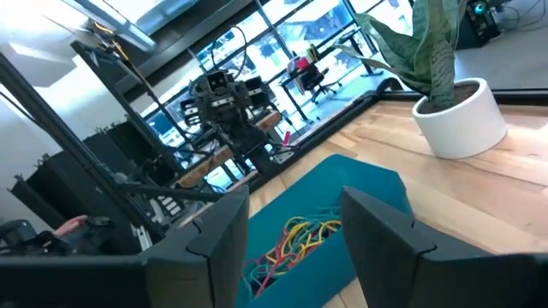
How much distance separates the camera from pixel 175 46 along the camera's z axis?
145.18 inches

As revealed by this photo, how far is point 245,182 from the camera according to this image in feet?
2.626

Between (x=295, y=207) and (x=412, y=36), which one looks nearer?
(x=412, y=36)

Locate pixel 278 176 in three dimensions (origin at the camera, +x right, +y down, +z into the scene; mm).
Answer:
(17, 60, 746)

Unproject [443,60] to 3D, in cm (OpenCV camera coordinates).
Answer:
(20.7, -11.4, 33.5)

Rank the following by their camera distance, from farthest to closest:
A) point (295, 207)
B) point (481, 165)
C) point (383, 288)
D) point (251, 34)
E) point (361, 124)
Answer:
point (251, 34) → point (361, 124) → point (295, 207) → point (481, 165) → point (383, 288)

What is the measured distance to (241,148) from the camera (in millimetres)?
720

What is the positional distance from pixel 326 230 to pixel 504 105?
32.7cm

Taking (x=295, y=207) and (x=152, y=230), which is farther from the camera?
(x=152, y=230)

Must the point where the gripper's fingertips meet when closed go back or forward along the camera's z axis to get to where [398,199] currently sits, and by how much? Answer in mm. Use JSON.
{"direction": "forward", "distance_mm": 198}

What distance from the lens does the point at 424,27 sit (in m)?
0.350

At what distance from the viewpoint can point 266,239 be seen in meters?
0.465

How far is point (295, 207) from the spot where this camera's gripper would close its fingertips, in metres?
0.369

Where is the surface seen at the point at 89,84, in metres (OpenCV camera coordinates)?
(-2.245, -0.848, 3.394)

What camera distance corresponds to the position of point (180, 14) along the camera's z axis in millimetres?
3627

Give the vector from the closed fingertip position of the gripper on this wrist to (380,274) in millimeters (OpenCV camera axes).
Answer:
(20, 15, -31)

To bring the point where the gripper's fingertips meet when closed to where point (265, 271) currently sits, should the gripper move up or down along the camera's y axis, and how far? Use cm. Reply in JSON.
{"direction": "down", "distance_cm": 15.0}

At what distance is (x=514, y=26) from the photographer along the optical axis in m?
2.759

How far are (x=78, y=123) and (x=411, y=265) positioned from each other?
4173 millimetres

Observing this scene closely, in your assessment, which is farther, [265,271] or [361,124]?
[361,124]

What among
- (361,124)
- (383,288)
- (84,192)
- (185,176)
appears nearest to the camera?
(383,288)

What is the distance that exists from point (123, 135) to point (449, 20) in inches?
114.57

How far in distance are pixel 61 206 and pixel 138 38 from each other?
86.24 inches

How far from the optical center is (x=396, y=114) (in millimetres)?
624

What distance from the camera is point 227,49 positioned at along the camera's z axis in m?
3.742

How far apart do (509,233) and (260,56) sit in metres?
3.728

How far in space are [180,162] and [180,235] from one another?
2.100 meters
